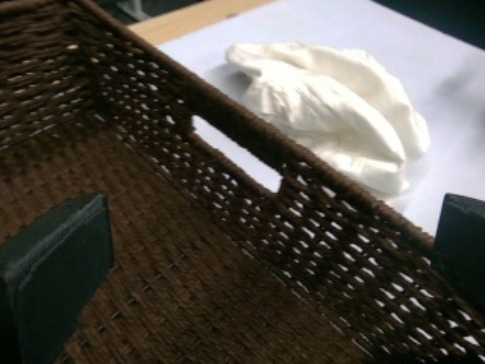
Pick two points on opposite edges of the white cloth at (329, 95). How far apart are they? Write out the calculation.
Real span ≈ 22.1 cm
Edge pixels: (254, 44), (418, 156)
Span in pixels = √((418 − 254)² + (156 − 44)²) = 199 px
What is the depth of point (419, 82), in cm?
47.7
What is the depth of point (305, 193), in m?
0.187
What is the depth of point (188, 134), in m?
0.240
